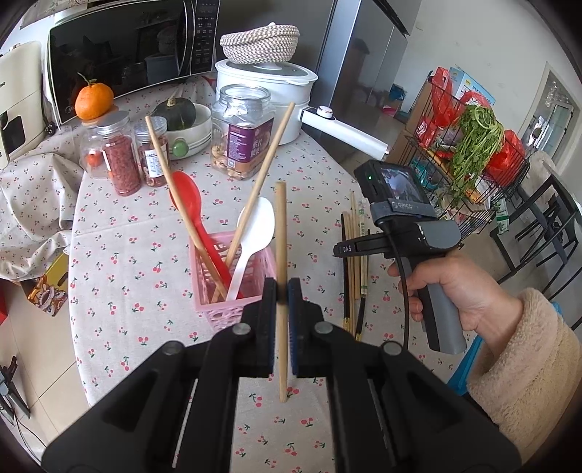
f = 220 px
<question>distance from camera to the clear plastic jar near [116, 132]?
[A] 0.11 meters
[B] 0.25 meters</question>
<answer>B</answer>
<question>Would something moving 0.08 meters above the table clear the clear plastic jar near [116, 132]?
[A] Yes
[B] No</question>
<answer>B</answer>
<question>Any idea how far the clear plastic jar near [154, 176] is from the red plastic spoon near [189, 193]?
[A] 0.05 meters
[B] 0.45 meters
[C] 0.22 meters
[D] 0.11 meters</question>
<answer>C</answer>
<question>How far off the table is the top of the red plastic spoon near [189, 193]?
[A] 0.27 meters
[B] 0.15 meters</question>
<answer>B</answer>
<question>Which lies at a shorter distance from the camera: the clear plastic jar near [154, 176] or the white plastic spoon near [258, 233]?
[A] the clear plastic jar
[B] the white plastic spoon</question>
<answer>B</answer>
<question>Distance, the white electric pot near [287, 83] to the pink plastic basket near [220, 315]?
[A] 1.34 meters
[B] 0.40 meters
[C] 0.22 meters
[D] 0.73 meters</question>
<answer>B</answer>
